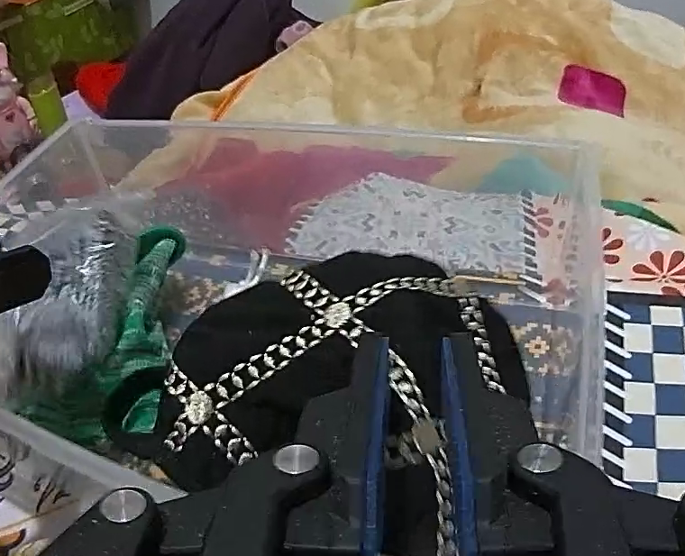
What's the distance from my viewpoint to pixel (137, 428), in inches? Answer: 7.4 in
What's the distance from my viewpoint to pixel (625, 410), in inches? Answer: 7.4 in
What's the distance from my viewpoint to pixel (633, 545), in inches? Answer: 2.5 in
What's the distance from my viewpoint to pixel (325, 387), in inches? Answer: 5.9 in
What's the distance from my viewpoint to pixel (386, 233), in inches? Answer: 9.5 in
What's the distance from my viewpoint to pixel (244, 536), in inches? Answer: 2.6 in
